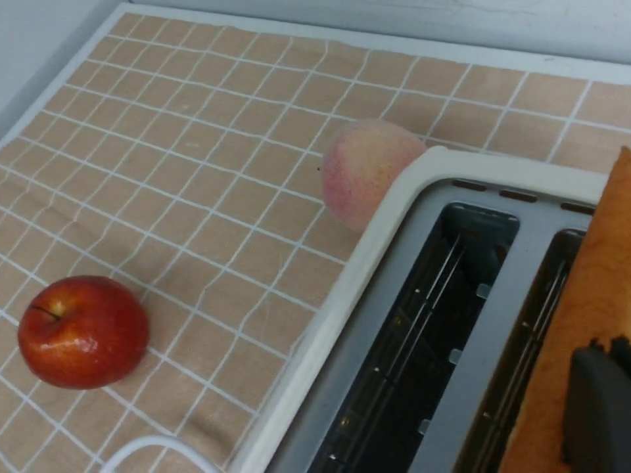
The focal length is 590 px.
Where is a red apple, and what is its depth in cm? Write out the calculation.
Pixel: (85, 334)
Edge pixels: (83, 276), (83, 389)
Apparent span = 389 - 276 = 113 px
Actual span ≈ 7.8 cm
Distance = focal length × actual span / apparent span = 590 × 7.8 / 113 = 40.7 cm
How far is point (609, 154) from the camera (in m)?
0.392
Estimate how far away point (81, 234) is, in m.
0.563
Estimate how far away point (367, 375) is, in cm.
19.4
